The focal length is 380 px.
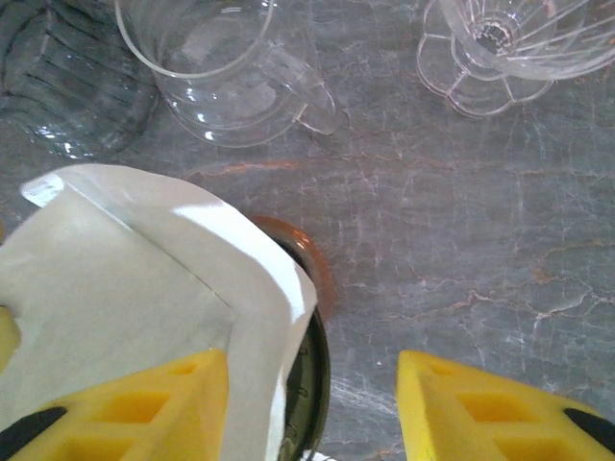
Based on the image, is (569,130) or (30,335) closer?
(30,335)

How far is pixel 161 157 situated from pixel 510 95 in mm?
248

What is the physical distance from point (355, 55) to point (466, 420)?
256 mm

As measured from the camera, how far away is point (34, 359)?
10.6 centimetres

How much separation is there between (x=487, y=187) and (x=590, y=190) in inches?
2.70

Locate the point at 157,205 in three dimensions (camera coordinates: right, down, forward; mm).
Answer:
(-40, -6, 97)

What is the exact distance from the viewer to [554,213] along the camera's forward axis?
0.26 metres

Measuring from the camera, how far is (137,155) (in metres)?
0.28

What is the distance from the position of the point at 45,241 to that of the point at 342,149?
20.0 centimetres

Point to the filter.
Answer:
[143, 288]

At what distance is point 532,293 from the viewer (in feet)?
0.84

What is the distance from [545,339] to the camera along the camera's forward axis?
0.26m

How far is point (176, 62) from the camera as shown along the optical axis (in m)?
0.27

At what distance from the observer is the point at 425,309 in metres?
0.26

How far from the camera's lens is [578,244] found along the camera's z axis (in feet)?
0.83

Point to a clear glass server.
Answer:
(221, 67)

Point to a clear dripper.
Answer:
(499, 48)

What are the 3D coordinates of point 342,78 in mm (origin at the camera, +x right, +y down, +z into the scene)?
(22, -106, 266)

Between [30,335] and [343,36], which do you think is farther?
[343,36]

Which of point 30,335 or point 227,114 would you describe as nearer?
point 30,335
